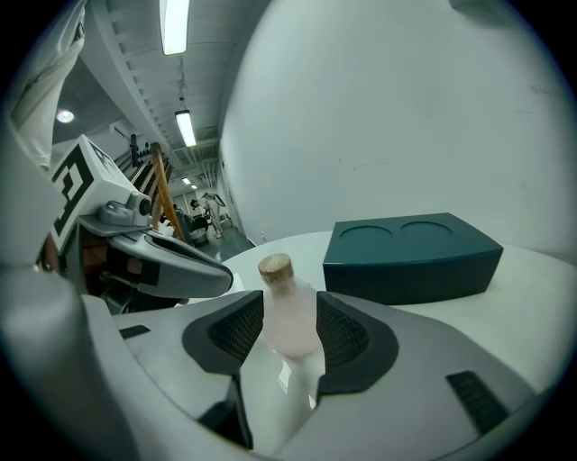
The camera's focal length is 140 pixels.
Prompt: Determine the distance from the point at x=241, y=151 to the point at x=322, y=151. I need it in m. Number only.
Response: 1.317

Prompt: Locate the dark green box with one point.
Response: x=410, y=254

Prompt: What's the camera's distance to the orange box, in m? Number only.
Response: Not found

